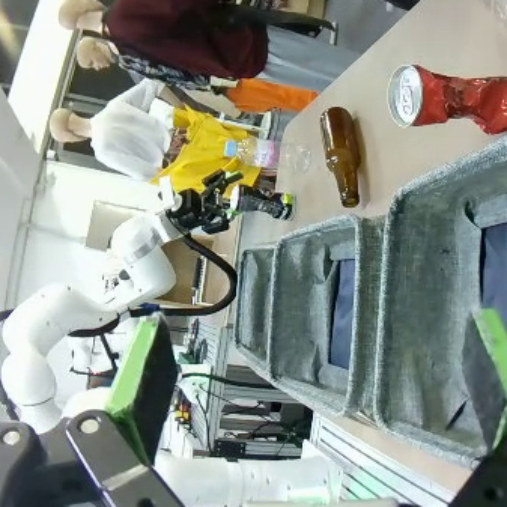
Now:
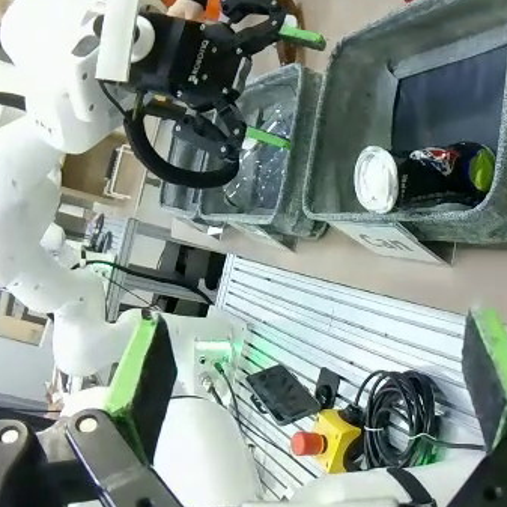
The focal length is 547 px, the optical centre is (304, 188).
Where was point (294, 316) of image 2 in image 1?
[392, 468]
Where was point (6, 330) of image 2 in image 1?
hidden
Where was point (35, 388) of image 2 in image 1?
hidden
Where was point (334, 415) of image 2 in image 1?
out of view
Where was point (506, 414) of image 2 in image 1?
on the gripper
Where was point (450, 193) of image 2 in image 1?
out of view
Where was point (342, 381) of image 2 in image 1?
out of view
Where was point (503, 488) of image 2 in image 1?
on the gripper
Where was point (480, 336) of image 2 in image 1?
on the gripper
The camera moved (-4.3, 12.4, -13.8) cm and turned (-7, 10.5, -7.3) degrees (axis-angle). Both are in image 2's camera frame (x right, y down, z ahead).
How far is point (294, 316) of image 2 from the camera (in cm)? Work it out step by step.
In image 1: (392, 468)
Lens distortion: too large to triangulate
Estimated depth ≈ 101.7 cm
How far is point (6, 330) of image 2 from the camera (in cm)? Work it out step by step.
In image 1: hidden, so can't triangulate
Estimated depth ≈ 331.7 cm
